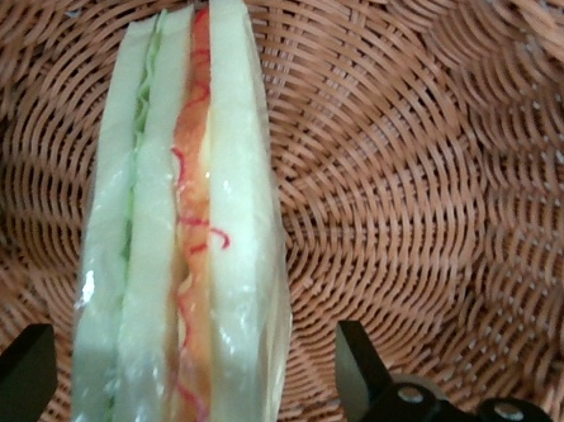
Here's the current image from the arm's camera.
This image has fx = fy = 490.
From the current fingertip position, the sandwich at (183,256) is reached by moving 8 millimeters left, 36 millimeters up and 29 millimeters back.
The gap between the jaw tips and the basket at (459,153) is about 115 millimeters.
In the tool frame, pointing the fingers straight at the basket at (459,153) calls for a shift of 93 millimeters right and 54 millimeters up.
